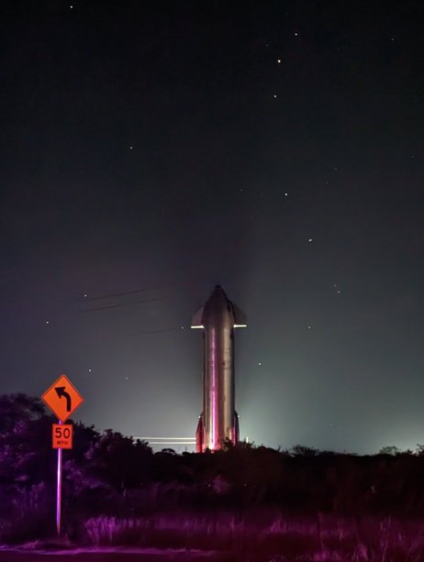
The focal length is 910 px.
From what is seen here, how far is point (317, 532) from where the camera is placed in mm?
21946

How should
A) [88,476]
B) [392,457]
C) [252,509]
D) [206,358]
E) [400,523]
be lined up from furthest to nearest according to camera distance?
1. [206,358]
2. [392,457]
3. [88,476]
4. [252,509]
5. [400,523]

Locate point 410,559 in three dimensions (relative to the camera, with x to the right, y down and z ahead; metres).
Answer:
(3.79, 5.33, 16.95)

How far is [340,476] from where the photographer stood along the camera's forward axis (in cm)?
4094

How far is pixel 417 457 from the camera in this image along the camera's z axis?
4167cm

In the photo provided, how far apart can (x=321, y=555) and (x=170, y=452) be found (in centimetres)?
2918

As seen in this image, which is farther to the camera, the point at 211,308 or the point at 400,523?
the point at 211,308

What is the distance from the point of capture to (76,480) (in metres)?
34.1

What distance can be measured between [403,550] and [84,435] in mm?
21377

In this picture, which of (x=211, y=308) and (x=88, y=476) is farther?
(x=211, y=308)

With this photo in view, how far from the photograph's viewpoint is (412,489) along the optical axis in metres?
34.7

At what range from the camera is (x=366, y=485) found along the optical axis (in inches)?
1458

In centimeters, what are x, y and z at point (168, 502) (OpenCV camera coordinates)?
(-152, 775, 3116)

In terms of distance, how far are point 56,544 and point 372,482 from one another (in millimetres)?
17858

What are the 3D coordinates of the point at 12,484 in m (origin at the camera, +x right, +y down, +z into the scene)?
(-8.22, 8.41, 36.99)

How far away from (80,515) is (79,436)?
10.0 meters

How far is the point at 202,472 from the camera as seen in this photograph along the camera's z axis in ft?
136

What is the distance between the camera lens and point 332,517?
25.5 metres

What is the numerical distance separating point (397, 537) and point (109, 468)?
18.0m

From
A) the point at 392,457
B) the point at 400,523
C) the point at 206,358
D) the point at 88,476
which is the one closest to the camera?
the point at 400,523

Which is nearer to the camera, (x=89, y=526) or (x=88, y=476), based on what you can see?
(x=89, y=526)

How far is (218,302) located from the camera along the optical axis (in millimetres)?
63497

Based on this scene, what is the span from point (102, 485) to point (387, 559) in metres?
18.5
